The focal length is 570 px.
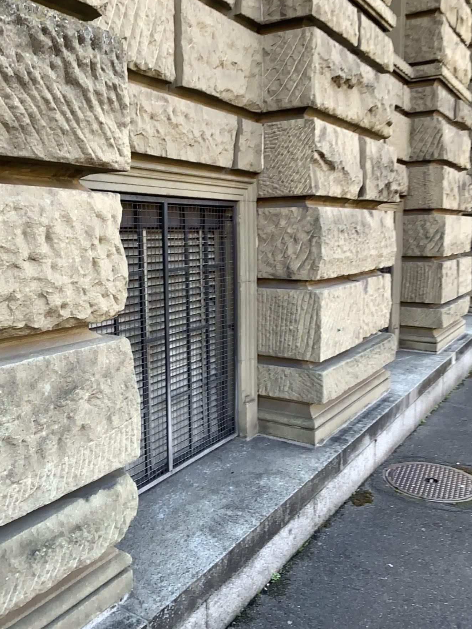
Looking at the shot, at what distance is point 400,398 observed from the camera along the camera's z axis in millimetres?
4546

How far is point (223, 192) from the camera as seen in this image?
3253mm

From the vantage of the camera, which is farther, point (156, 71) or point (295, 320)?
point (295, 320)

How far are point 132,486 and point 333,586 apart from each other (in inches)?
50.5

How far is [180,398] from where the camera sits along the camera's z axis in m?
3.22

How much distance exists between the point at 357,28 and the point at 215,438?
288cm

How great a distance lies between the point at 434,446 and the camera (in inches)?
177

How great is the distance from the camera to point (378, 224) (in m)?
4.04

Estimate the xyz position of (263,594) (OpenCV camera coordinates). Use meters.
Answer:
(0.13, 1.31, 2.71)

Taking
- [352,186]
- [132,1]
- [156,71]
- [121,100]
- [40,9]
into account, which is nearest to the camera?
[40,9]

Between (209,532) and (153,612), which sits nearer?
(153,612)

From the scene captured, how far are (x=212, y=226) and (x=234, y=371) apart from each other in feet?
3.10

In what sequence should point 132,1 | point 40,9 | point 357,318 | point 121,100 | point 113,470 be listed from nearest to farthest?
point 40,9, point 121,100, point 113,470, point 132,1, point 357,318

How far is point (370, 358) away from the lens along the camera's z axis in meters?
4.23

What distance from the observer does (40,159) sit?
166cm

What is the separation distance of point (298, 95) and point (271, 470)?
2217 mm

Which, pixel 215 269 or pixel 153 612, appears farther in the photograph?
pixel 215 269

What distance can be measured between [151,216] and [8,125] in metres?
1.36

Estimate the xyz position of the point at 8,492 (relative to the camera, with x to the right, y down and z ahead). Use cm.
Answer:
(-63, 49, 158)

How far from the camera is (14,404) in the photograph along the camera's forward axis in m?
1.58

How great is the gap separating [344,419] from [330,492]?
603 mm

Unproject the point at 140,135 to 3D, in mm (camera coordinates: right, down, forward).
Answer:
(-416, -776, 2448)

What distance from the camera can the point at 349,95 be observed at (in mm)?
3698
